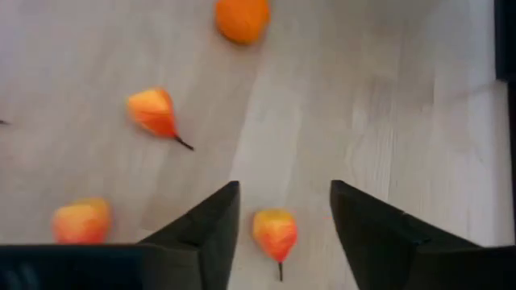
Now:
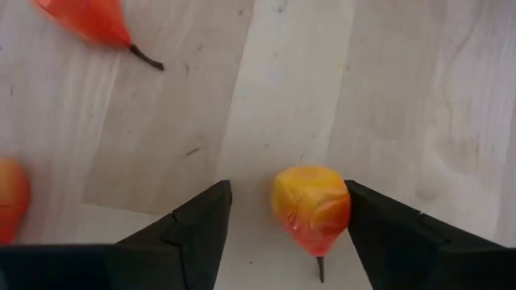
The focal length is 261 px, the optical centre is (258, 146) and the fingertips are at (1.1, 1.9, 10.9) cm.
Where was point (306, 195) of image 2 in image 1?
[274, 224]
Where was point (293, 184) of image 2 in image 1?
[267, 217]
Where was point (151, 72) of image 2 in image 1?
[186, 151]
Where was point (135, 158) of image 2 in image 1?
[174, 201]
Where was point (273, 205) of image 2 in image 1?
[256, 230]
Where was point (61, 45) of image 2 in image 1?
[136, 135]
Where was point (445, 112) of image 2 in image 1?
[352, 179]
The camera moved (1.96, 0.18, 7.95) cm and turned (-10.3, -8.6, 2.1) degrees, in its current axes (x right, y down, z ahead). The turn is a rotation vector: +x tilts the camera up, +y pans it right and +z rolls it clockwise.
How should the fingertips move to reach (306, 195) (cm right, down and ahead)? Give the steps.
Match in image 1: (274, 224)
Lens distortion: small
Corrected for the turn = (274, 224) rotated by (10.3, 8.6, -2.1) degrees = (315, 175)
Shift in y = 175 - 195 = -20 px
Pixels from centre = 175 - 146 = 29 px
Depth = (focal length * move down - pixels from centre * move ahead) / shift = (261 * 0.18 - 29 * 7.95) / (-20) = (46.98 - 230.55) / (-20) = -183.57 / (-20) = 9.2 cm
Right of the camera = (x - centre x) * depth / focal length = (306 - 258) * 9.2 / 261 = 1.7 cm
Down from the camera = (y - centre y) * depth / focal length = (195 - 146) * 9.2 / 261 = 1.7 cm
From the fingertips = (right, down, depth) - fingertips = (1.7, 1.7, 9.2) - (1.1, 1.9, 10.9) = (0.6, -0.2, -1.7) cm
Between the fingers? yes
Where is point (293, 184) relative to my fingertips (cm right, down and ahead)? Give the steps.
Match in image 1: (267, 217)
Lens distortion: small, but the shift is too small to rely on once the turn is undone
Depth ≈ 8.9 cm
Right of the camera = (x - centre x) * depth / focal length = (293 - 258) * 8.9 / 261 = 1.2 cm
Down from the camera = (y - centre y) * depth / focal length = (184 - 146) * 8.9 / 261 = 1.3 cm
From the fingertips = (right, down, depth) - fingertips = (1.2, 1.3, 8.9) - (1.1, 1.9, 10.9) = (0.1, -0.6, -2.0) cm
Between the fingers? maybe
